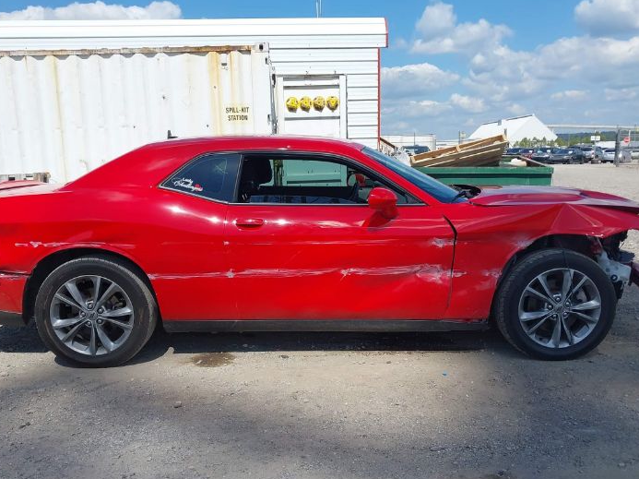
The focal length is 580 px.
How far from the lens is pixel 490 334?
4798mm

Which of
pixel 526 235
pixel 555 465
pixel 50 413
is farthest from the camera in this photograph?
pixel 526 235

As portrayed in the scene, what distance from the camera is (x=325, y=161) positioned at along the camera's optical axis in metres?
4.23

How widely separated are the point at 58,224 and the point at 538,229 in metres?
3.35

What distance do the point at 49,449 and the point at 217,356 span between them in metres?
1.52

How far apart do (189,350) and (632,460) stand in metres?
3.07

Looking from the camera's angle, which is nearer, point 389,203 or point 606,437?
point 606,437

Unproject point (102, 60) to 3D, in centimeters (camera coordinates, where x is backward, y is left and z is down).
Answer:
(-852, 318, -262)

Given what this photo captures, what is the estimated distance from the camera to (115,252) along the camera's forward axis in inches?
159

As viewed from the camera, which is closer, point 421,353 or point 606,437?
point 606,437

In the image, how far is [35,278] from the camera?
4135mm

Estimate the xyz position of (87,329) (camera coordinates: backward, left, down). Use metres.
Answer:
(-4.12, 1.68, 0.64)

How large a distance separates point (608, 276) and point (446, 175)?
4304 millimetres

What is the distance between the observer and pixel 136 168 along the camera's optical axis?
417 centimetres

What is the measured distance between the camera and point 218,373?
13.3 feet

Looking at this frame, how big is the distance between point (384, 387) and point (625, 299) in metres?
3.23

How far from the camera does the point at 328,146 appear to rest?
4229 mm

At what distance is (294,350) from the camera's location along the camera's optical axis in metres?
4.47

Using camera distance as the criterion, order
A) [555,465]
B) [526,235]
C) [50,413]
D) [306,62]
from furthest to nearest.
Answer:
[306,62] → [526,235] → [50,413] → [555,465]

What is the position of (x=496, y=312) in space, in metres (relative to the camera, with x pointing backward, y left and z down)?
(-4.13, -1.25, 0.52)

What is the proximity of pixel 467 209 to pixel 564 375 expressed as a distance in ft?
4.23

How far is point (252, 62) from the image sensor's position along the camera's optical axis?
28.0 feet
